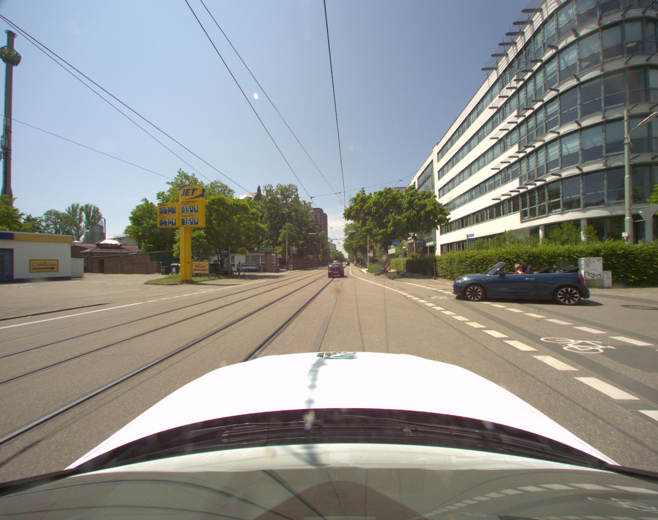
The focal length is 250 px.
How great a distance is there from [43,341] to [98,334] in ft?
2.95

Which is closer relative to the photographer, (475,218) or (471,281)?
(471,281)

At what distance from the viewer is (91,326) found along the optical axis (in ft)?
21.1

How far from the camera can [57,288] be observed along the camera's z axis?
18.0 meters

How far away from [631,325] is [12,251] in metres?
39.4

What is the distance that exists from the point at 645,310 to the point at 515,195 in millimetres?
19533

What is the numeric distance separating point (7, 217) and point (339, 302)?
56.0 metres

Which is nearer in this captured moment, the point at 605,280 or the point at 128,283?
the point at 605,280

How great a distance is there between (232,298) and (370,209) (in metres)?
15.7

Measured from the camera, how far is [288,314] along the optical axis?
7.42m

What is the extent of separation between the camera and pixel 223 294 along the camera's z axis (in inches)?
509

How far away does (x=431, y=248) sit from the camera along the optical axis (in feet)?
162

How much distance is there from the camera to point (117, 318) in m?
7.49

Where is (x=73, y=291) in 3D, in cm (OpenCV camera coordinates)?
(-1656, 209, 1565)

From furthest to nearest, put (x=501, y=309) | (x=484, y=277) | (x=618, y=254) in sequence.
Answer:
(x=618, y=254)
(x=484, y=277)
(x=501, y=309)

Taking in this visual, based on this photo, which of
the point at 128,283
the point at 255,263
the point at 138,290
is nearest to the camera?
the point at 138,290

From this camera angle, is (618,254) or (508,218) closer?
(618,254)

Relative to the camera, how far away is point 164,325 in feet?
20.9

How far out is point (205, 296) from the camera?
12.3 meters

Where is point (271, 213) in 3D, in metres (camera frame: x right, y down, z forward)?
(-16.22, -11.52, 63.98)

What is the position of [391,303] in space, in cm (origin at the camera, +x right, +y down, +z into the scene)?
(207, 159, 882)

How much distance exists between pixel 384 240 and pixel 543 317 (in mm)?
15856

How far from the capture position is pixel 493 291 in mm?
8552
